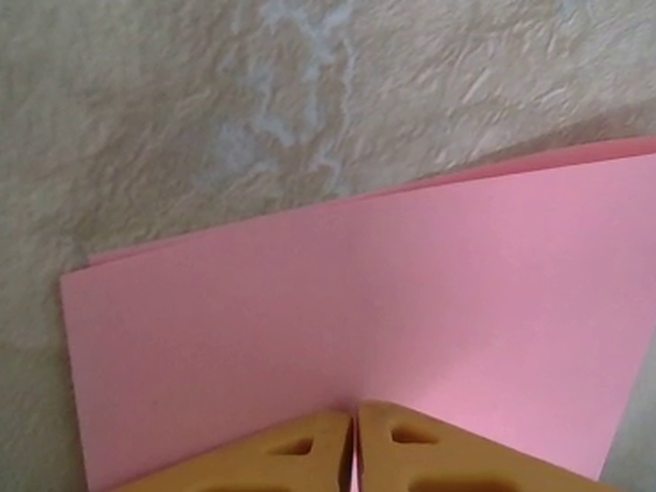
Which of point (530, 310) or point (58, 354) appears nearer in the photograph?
point (58, 354)

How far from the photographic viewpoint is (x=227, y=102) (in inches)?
2.48

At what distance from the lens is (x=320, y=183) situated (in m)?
0.074

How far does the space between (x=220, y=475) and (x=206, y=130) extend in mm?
36

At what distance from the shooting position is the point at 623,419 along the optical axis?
0.504 feet

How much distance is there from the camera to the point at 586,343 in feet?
0.399

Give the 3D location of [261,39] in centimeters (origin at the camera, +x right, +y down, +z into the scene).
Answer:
(-0.6, -1.9, 6.2)

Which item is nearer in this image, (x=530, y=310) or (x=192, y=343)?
(x=192, y=343)

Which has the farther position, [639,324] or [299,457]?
[639,324]

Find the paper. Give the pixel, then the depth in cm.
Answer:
(400, 292), 8.7 cm

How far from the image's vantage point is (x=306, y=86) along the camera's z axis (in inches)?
2.64

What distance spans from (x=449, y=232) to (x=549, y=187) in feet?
0.060

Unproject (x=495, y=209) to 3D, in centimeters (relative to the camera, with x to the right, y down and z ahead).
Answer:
(2.2, -0.5, 9.0)

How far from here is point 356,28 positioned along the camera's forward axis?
0.221ft

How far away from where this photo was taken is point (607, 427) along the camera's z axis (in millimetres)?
145

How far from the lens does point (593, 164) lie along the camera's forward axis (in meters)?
0.098
